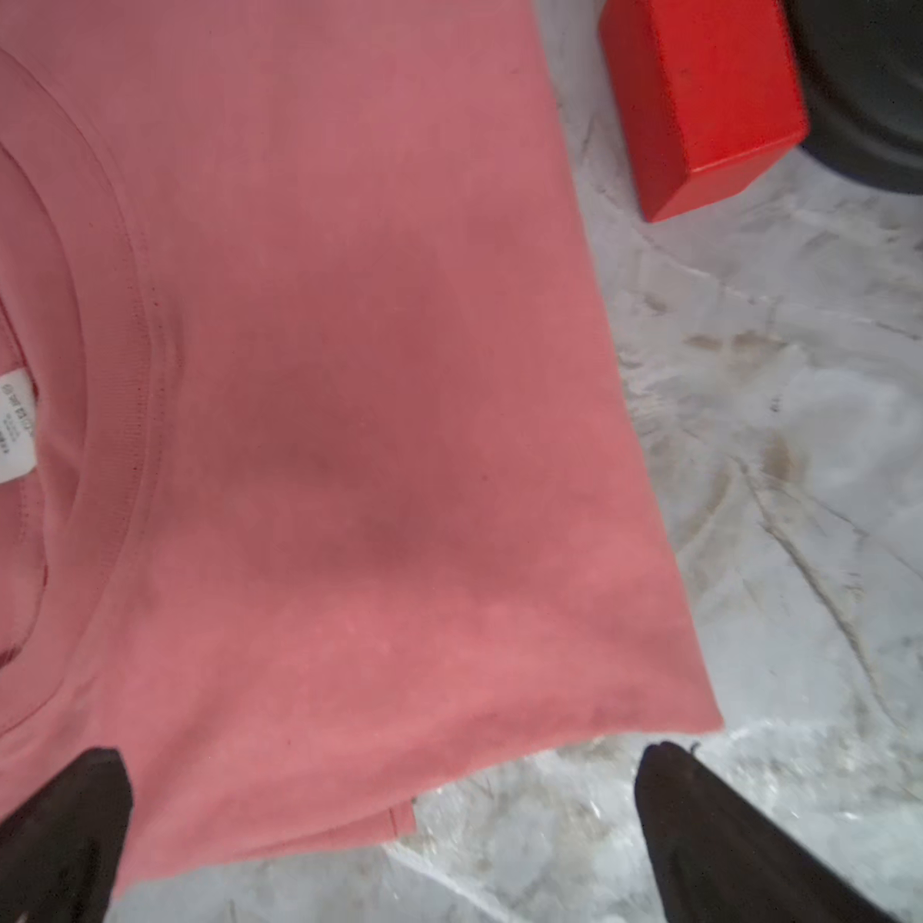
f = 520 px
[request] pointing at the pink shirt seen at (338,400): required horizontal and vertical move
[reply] 1.4 centimeters left and 3.9 centimeters up should do it.
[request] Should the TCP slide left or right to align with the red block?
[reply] Right, judging by the image.
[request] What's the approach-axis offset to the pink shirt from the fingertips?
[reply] About 7.7 centimeters.
